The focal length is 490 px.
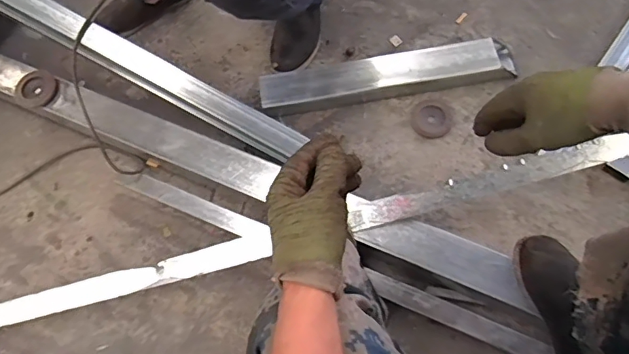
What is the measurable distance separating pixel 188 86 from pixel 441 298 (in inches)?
24.27

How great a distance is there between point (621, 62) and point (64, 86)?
1.179 m

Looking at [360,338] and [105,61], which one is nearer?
[360,338]

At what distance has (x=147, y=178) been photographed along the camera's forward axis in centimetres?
99.7

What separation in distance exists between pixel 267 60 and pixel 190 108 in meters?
0.237

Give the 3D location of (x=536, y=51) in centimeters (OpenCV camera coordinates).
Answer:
(48.4, -27.5, 107.0)

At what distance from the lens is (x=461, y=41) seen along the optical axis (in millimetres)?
1081

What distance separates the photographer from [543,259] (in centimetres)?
80.9

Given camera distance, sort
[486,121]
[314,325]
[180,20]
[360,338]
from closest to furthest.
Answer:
[314,325]
[360,338]
[486,121]
[180,20]

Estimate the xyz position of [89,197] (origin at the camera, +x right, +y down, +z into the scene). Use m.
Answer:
(-0.477, 0.042, 1.030)

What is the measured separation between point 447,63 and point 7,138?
984 mm

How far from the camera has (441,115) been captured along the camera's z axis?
1.037 metres

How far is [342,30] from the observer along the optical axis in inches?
44.01

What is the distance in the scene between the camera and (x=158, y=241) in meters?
1.005

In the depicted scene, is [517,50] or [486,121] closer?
[486,121]

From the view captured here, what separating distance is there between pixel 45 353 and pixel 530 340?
886mm

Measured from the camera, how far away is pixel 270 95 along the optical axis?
3.363ft

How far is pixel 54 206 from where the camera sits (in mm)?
1034

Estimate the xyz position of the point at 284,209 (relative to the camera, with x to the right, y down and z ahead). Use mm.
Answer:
(-26, 28, 432)

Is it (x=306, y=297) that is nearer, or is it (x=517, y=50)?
(x=306, y=297)

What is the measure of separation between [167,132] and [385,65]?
0.474 metres

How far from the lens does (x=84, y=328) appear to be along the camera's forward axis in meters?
0.944

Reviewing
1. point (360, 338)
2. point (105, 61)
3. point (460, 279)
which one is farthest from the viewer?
point (105, 61)
